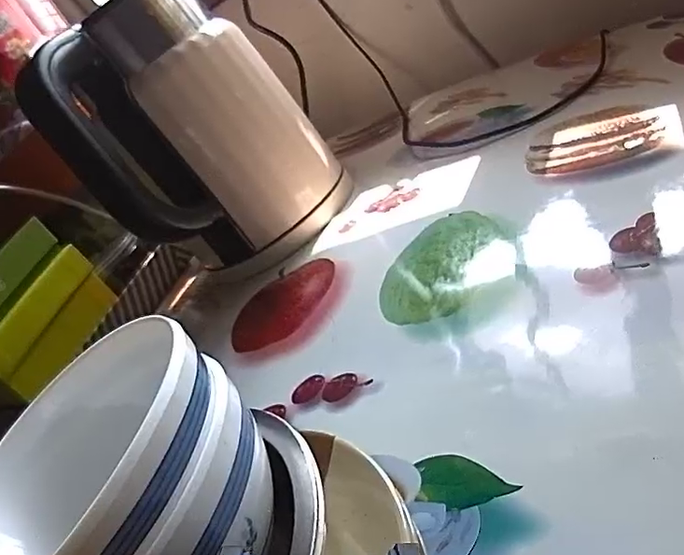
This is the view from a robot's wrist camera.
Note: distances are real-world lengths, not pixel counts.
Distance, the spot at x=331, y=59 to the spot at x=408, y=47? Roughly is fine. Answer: Roughly 84 millimeters.
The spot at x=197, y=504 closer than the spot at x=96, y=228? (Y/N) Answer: Y.
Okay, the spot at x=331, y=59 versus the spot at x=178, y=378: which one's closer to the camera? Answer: The spot at x=178, y=378.
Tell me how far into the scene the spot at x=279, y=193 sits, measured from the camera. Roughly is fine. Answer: Roughly 415 millimeters.
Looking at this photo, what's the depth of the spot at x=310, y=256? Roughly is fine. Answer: Roughly 408 millimeters.
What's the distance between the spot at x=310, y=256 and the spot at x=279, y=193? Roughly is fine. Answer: Roughly 52 millimeters.
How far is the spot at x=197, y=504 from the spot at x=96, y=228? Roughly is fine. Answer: Roughly 542 millimeters.
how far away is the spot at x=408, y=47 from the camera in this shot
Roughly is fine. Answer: Roughly 574 millimeters.
